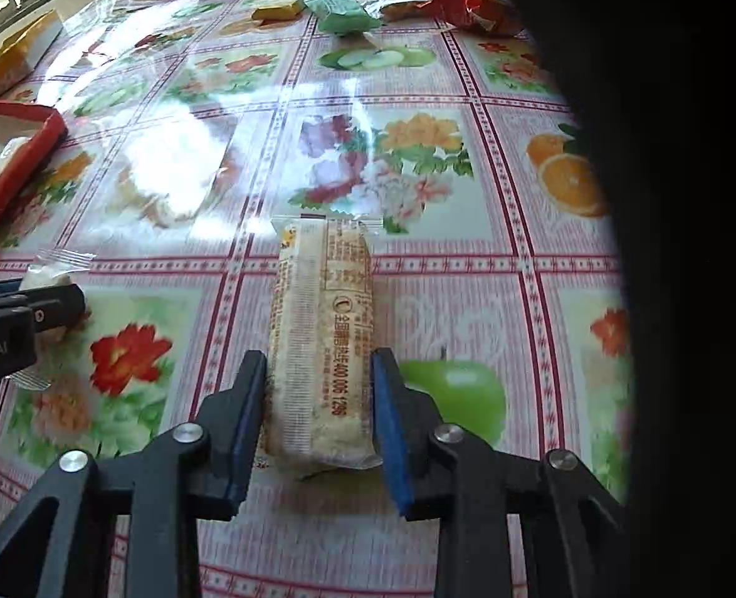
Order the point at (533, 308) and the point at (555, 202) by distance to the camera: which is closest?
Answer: The point at (533, 308)
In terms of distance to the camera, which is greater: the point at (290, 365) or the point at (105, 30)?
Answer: The point at (105, 30)
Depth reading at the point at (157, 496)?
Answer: 0.055 metres
